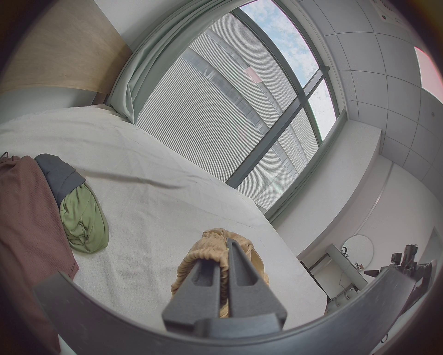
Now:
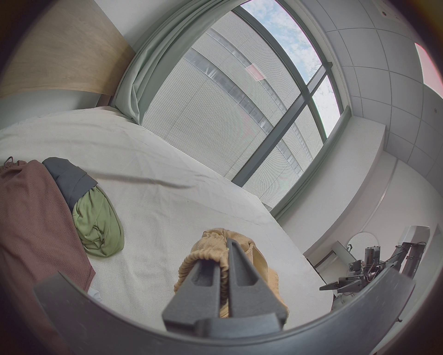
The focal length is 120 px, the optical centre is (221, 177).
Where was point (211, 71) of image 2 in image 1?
[210, 73]
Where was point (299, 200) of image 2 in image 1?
[293, 203]
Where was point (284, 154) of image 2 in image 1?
[280, 157]
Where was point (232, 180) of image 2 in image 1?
[227, 182]
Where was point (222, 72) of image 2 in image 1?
[220, 74]
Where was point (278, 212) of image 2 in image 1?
[273, 215]
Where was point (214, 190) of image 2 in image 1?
[206, 191]
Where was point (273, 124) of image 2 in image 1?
[269, 126]
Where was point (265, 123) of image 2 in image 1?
[262, 125]
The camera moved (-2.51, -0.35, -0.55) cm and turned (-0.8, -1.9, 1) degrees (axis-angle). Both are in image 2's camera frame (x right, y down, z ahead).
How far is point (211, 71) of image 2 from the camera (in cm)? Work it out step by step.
Same point in image 1: (210, 73)
Lens distortion: too large to triangulate
Depth ≈ 87.6 cm
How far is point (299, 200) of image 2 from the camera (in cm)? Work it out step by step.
Same point in image 1: (293, 203)
Lens distortion: too large to triangulate
Depth ≈ 180.1 cm
